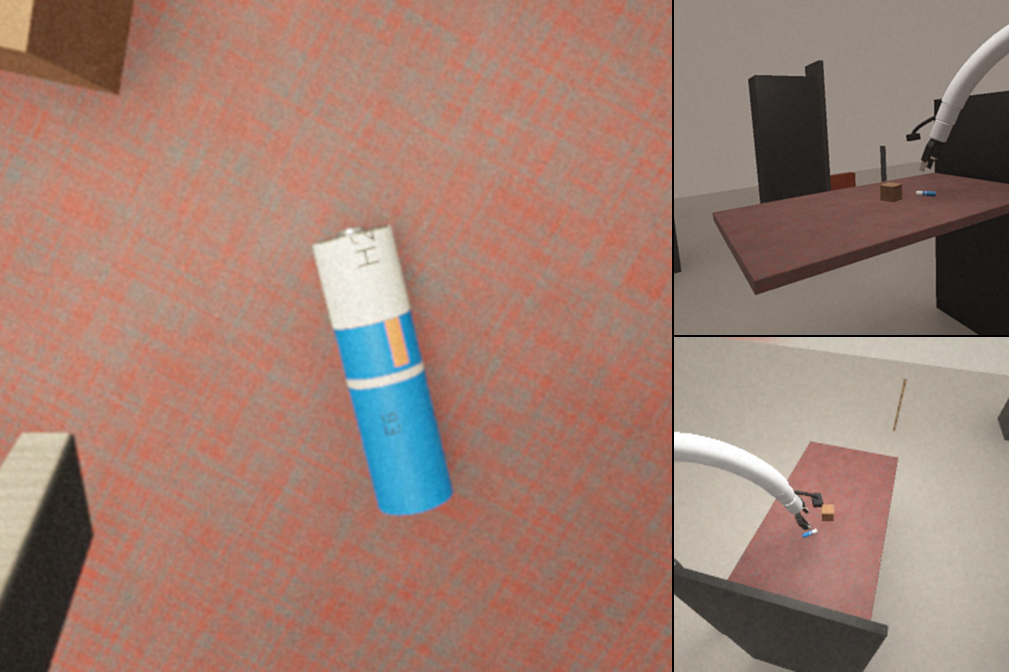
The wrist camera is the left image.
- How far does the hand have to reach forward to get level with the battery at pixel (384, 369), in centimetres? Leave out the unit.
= 7.2
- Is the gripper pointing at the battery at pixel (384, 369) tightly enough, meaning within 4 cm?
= yes
